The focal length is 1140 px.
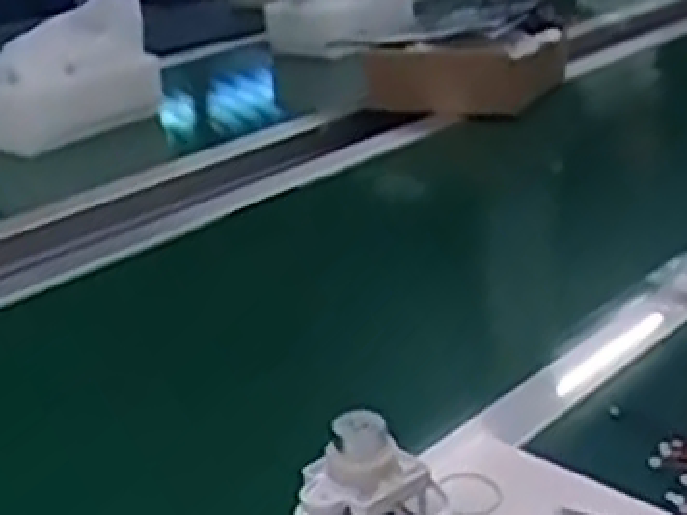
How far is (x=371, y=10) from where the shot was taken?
5.348ft

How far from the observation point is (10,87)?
1.321m

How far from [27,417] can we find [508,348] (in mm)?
676

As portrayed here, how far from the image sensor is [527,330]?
1.420 metres

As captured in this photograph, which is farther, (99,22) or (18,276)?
(99,22)

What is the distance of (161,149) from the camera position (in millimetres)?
1381

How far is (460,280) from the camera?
141.6 centimetres

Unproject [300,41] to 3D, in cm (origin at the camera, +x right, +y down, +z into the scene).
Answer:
(-6.4, -31.7, 167.4)

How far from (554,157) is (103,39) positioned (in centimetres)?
56.1

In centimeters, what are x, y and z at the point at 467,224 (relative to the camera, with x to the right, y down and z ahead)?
(15.1, -4.0, 138.6)

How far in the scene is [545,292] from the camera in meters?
1.395

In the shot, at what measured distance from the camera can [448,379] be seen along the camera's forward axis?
4.800ft

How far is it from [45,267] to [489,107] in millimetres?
535

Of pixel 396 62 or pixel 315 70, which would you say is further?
pixel 315 70

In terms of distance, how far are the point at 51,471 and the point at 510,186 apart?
642 millimetres

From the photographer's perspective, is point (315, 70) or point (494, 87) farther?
point (315, 70)

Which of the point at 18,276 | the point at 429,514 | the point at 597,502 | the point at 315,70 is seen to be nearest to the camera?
the point at 429,514

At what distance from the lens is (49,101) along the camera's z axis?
1.324 m

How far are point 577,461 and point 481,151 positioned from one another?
755 millimetres

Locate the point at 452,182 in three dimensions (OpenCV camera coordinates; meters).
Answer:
(0.130, -0.090, 1.360)

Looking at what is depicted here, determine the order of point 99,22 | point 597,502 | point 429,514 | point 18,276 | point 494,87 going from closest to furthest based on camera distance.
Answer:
point 429,514, point 597,502, point 18,276, point 494,87, point 99,22

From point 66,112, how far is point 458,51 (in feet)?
1.501

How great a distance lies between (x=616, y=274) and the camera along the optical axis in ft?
4.477
